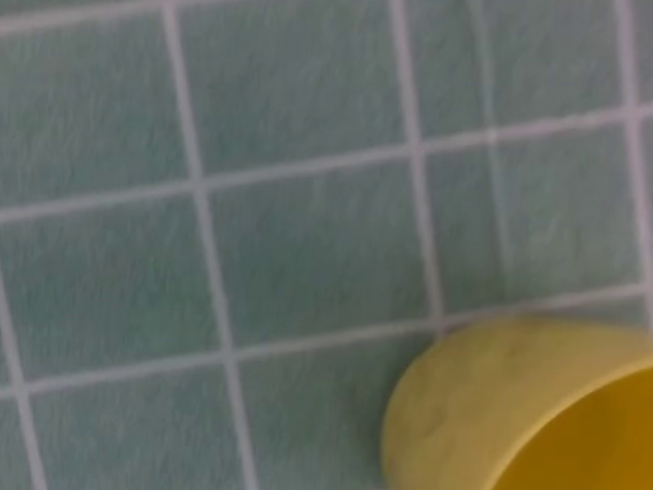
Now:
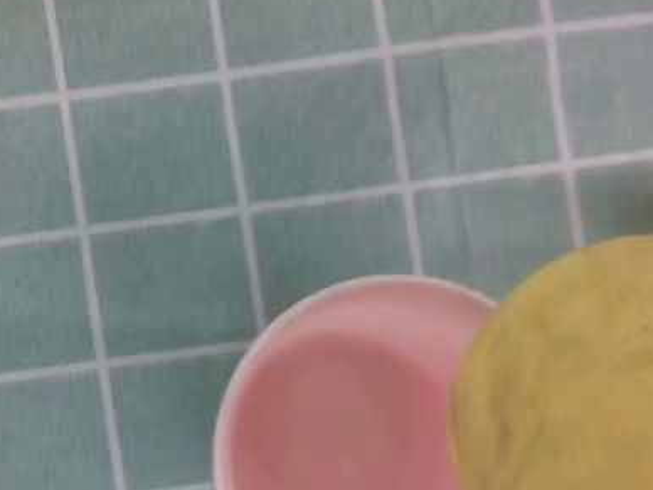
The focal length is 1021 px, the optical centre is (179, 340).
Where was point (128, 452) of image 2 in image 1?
out of view
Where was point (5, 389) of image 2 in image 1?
out of view
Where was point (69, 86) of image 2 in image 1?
out of view
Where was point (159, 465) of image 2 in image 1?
out of view
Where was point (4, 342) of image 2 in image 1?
out of view
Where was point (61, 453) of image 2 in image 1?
out of view
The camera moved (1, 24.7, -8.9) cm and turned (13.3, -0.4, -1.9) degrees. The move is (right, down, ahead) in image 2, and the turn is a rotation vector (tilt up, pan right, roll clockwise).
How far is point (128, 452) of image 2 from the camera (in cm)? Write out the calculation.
In image 1: out of view, so can't triangulate
Estimated depth ≈ 31.7 cm
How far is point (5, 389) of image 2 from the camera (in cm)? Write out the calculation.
In image 1: out of view, so can't triangulate
Estimated depth ≈ 31.9 cm
